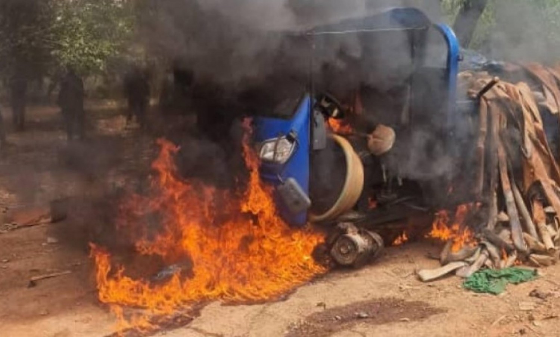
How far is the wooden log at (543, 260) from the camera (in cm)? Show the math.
Opposite edges: (528, 257), (558, 259)
True size ≈ 26.0 cm
Apparent size = √((558 - 528)² + (259 - 257)²) = 30 px
Focal length ≈ 740 px
Distance = focal length × true size / apparent size = 740 × 26.0 / 30 = 641.3 cm
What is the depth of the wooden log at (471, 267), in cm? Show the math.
Opposite edges: (458, 276), (487, 251)
True size ≈ 33.0 cm
Apparent size = √((487 - 458)² + (276 - 251)²) = 38 px
Distance = focal length × true size / apparent size = 740 × 33.0 / 38 = 642.6 cm
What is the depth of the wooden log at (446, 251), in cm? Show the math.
Opposite edges: (448, 240), (443, 265)
True size ≈ 22.0 cm
Apparent size = √((448 - 443)² + (265 - 240)²) = 25 px
Distance = focal length × true size / apparent size = 740 × 22.0 / 25 = 651.2 cm
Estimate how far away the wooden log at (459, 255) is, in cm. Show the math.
Opposite edges: (440, 261), (478, 247)
True size ≈ 34.8 cm
Apparent size = √((478 - 440)² + (261 - 247)²) = 40 px
Distance = focal length × true size / apparent size = 740 × 34.8 / 40 = 643.8 cm
